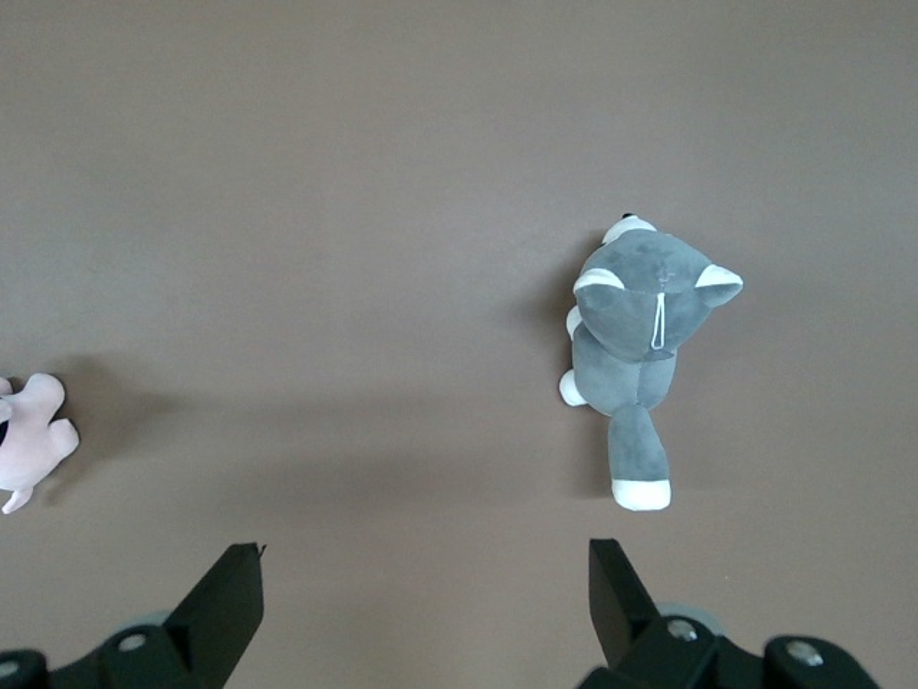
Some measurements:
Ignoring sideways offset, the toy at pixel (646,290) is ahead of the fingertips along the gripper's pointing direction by 30.1 cm.
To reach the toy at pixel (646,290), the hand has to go right.
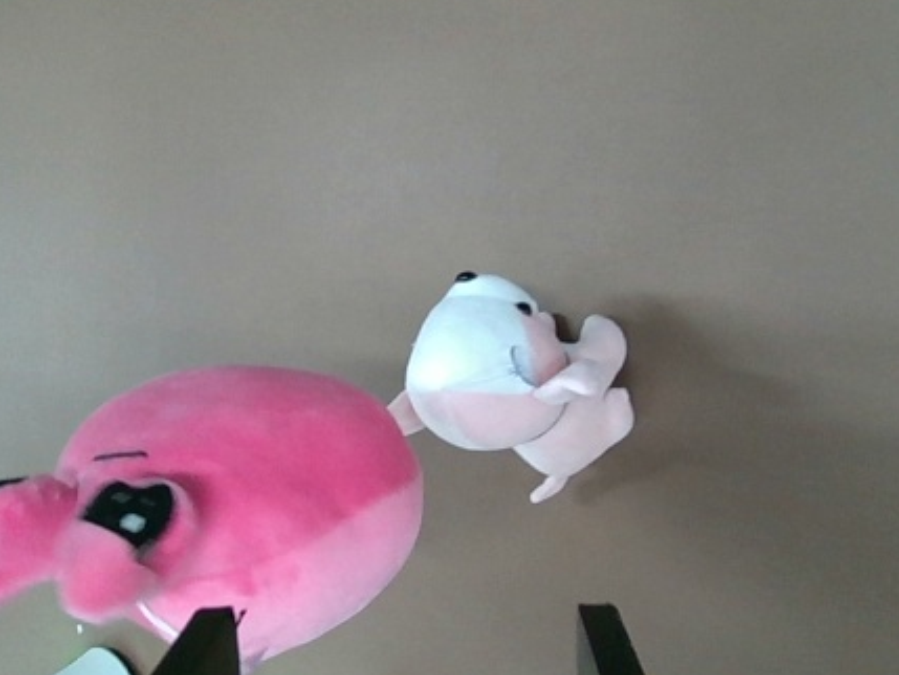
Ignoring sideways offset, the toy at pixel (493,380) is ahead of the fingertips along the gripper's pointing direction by 32.2 cm.
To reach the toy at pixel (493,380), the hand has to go right.
